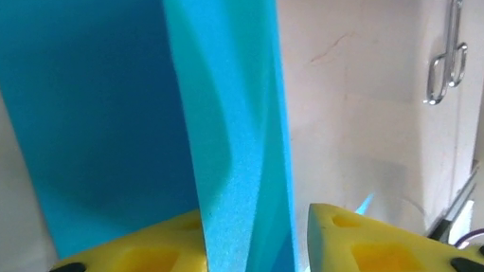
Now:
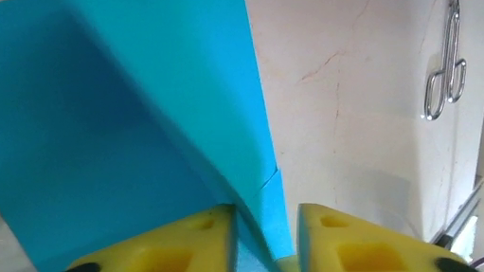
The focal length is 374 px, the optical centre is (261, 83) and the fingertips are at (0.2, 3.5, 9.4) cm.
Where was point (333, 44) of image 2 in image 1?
[342, 25]
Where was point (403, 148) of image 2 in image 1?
[407, 134]
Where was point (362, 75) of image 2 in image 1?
[369, 58]
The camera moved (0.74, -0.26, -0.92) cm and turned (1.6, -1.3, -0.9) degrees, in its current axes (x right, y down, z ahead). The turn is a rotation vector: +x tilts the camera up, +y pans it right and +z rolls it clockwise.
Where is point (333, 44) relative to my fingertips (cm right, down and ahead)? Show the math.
Same point in image 1: (342, 25)
Lens distortion: small
Without the rotation = (342, 25) rotated by (-1.6, 1.3, 0.9) degrees = (351, 37)
Parallax in x = 351 − 333 = 18 px
Pixels from centre = 351 − 261 = 90 px
Depth = (focal length × move right − pixels from centre × move ahead) ÷ parallax = (374 × 0.74 − 90 × (-0.92)) ÷ 18 = (276.76 − (-82.8)) ÷ 18 = 359.56 ÷ 18 = 20.0 cm
Right of the camera = (x − centre x) × depth ÷ focal length = (333 − 261) × 20.0 ÷ 374 = 3.9 cm
Down from the camera = (y − centre y) × depth ÷ focal length = (44 − 83) × 20.0 ÷ 374 = -2.1 cm
Offset = (right, down, depth) − fingertips = (3.9, -2.1, 20.0) − (0.2, 3.5, 9.4) = (3.7, -5.6, 10.6) cm
Between the fingers? no
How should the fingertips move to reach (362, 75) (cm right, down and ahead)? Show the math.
Same point in image 1: (369, 58)
Lens distortion: small
Without the rotation = (369, 58) rotated by (-1.6, 1.3, 0.9) degrees = (378, 70)
Parallax in x = 378 − 362 = 16 px
Pixels from centre = 378 − 261 = 117 px
Depth = (focal length × move right − pixels from centre × move ahead) ÷ parallax = (374 × 0.74 − 117 × (-0.92)) ÷ 16 = (276.76 − (-107.64)) ÷ 16 = 384.4 ÷ 16 = 24.0 cm
Right of the camera = (x − centre x) × depth ÷ focal length = (362 − 261) × 24.0 ÷ 374 = 6.5 cm
Down from the camera = (y − centre y) × depth ÷ focal length = (75 − 83) × 24.0 ÷ 374 = -0.5 cm
Offset = (right, down, depth) − fingertips = (6.5, -0.5, 24.0) − (0.2, 3.5, 9.4) = (6.3, -4.0, 14.6) cm
Between the fingers? no
